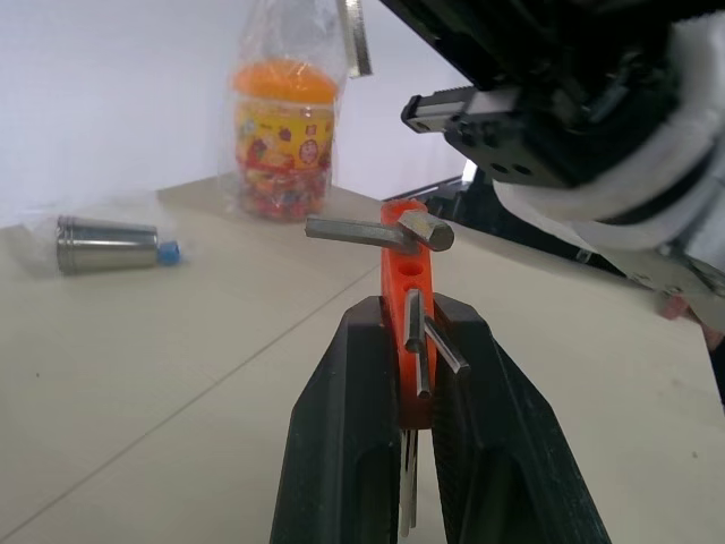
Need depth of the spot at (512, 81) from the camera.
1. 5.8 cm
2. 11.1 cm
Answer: 2
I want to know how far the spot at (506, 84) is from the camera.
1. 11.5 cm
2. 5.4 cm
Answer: 1
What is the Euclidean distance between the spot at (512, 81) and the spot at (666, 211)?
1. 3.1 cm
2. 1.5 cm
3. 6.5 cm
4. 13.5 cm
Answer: 3
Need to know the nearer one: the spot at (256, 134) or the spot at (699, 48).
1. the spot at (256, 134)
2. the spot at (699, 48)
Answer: 2
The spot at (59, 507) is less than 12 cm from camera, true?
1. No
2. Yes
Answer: 1
